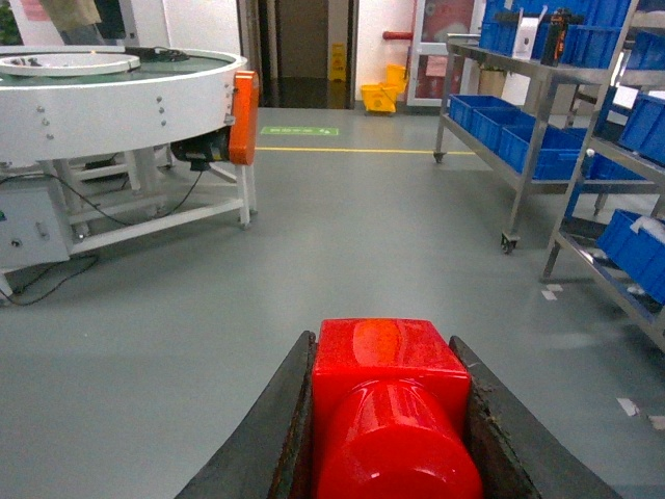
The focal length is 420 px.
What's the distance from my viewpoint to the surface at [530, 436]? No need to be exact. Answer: 7 centimetres
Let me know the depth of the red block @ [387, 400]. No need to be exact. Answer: 7 centimetres
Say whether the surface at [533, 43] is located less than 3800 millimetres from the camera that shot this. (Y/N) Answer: Y
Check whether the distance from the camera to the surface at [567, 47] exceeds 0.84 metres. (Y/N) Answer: Y
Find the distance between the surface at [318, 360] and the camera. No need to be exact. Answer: 8 centimetres
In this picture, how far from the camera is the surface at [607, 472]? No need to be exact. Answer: 118 centimetres
